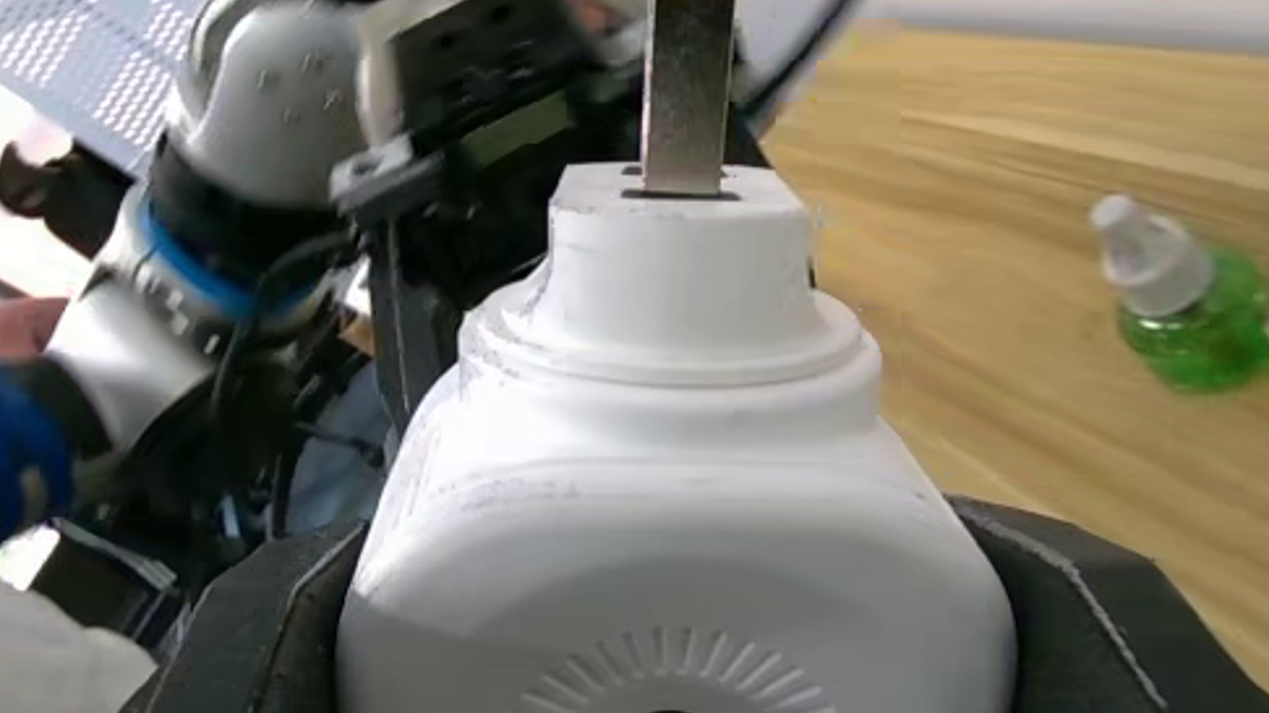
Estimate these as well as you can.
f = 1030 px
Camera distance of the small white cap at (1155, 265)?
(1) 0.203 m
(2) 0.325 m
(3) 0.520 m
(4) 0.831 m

2

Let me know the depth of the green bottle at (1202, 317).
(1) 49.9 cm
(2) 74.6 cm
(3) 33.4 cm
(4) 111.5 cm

3

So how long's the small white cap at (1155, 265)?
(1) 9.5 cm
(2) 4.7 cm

2

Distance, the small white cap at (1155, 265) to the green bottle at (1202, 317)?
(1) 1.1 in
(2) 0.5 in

1

